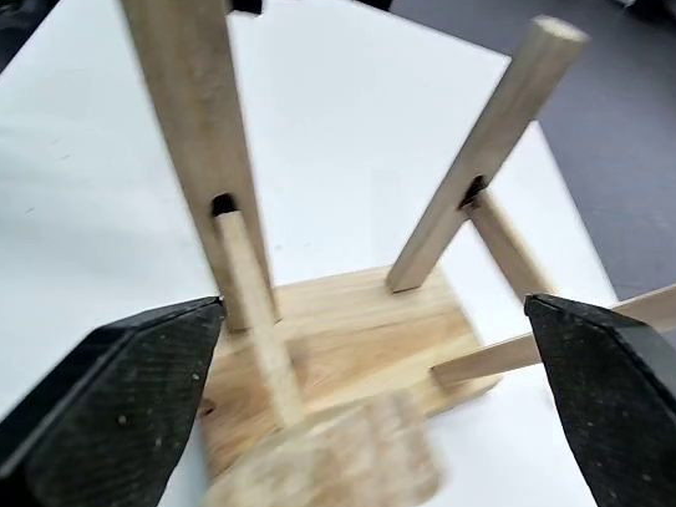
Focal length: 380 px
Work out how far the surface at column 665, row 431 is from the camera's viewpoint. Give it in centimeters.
Maybe 5.0 centimeters.
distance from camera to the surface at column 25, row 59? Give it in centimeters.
It's about 44.8 centimeters away.
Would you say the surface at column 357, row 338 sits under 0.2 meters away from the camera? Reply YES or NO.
NO
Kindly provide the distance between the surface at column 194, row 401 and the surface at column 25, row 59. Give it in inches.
Roughly 21.0 inches.
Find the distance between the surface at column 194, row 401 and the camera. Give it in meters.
About 0.086 meters.
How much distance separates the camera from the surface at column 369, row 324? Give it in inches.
The surface at column 369, row 324 sits about 12.2 inches away.
